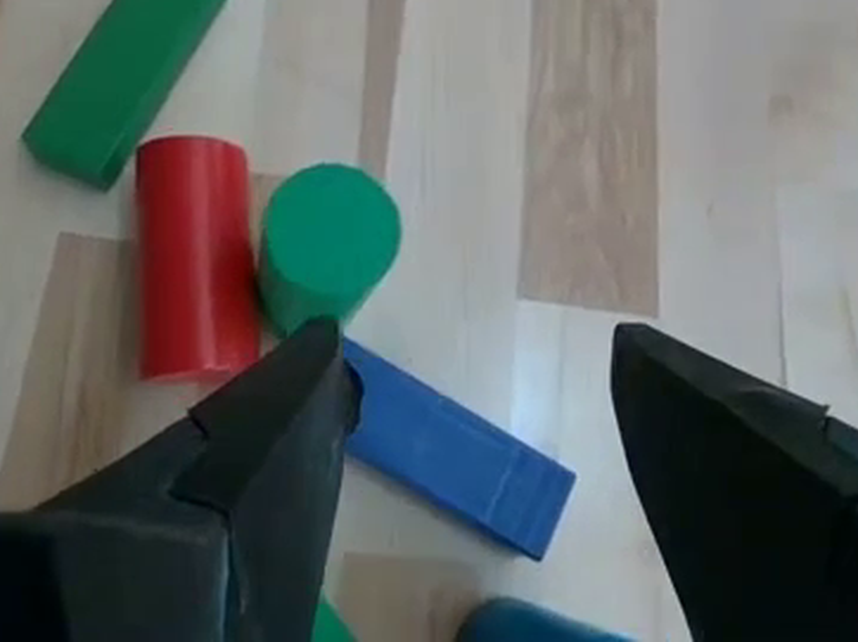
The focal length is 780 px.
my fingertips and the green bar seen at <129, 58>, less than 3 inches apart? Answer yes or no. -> no
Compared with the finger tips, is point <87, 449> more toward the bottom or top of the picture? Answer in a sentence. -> Point <87, 449> is closer to the bottom edge than the finger tips.
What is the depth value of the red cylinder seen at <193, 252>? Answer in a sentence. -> Seen from the camera, the red cylinder seen at <193, 252> lies at a depth of 7.4 inches.
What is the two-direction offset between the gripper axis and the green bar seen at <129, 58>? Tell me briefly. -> It's 3.5 inches to the left and 0.9 inches up.
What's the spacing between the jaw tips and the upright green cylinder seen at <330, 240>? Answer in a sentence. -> The gap from the gripper tips to the upright green cylinder seen at <330, 240> is around 2.4 inches.
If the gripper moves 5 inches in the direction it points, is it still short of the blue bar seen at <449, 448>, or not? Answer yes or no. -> no
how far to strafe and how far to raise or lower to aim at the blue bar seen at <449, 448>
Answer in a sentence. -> The sideways and vertical offset from the gripper's axis to the blue bar seen at <449, 448> is 0.1 inches to the left and 2.7 inches down.
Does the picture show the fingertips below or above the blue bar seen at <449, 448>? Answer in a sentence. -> The fingertips appear above the blue bar seen at <449, 448> in the picture.
